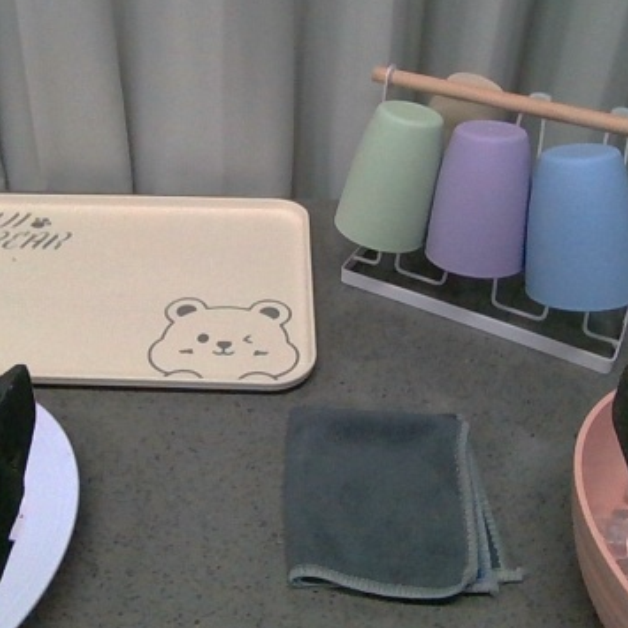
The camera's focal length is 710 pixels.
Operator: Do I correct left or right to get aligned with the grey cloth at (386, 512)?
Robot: right
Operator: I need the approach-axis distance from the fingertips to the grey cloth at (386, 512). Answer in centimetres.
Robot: 20.1
